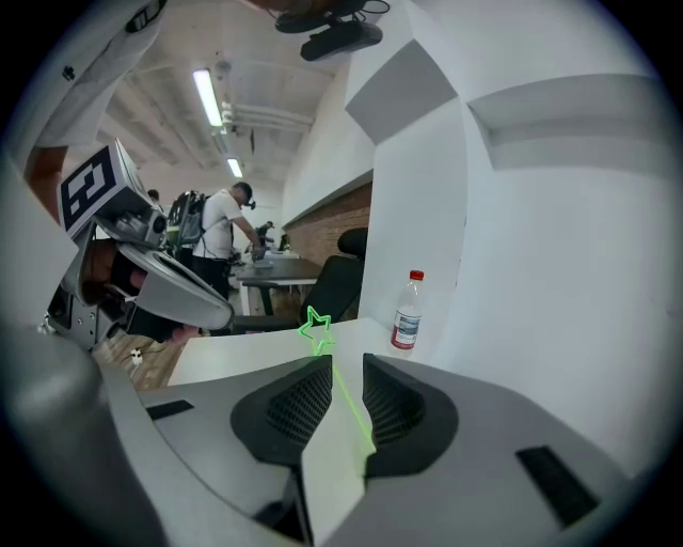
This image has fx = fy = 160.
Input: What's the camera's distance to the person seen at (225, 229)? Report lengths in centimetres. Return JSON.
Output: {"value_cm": 103.3}
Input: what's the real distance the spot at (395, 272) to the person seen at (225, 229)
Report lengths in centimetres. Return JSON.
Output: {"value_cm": 122.6}
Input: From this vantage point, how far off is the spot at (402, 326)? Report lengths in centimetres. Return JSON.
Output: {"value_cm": 35.0}
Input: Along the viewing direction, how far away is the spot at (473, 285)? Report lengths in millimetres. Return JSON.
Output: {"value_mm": 299}
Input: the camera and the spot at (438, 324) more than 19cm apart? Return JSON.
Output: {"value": true}
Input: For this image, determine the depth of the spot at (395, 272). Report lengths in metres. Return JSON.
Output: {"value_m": 0.500}
